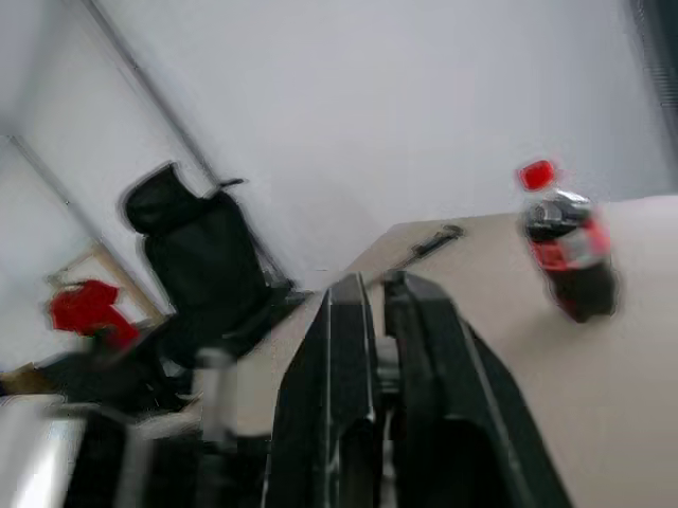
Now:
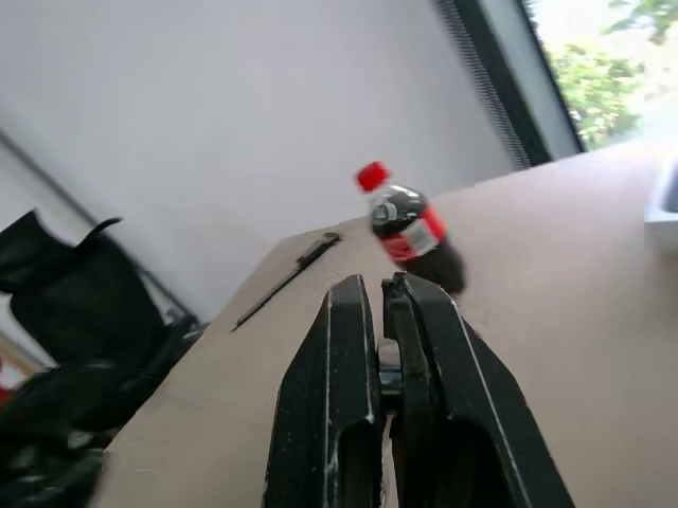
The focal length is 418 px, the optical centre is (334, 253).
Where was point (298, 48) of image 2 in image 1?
[448, 29]
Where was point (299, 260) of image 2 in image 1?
[417, 248]
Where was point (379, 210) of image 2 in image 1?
[535, 211]
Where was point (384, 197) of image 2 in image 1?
[543, 199]
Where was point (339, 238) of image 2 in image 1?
[463, 233]
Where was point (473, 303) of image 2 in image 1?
[625, 330]
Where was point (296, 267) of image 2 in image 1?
[411, 254]
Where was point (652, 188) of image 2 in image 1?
out of view
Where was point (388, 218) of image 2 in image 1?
[545, 222]
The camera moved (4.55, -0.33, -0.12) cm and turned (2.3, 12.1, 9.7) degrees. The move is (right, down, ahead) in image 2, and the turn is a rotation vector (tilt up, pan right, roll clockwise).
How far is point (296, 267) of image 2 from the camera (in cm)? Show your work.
In image 1: (411, 254)
Lens distortion: small
Corrected for the turn = (411, 254) rotated by (-2.3, -12.1, -9.7) degrees = (323, 265)
Shift in x = 323 - 296 = 27 px
Pixels from centre = 323 - 334 = -11 px
Depth = (focal length * move right - pixels from centre * move ahead) / shift = (418 * 4.55 - (-11) * (-0.12)) / 27 = (1901.9 - 1.32) / 27 = 1900.58 / 27 = 70.4 cm
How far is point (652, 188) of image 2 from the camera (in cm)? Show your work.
In image 1: out of view, so can't triangulate
Estimated depth ≈ 35.3 cm
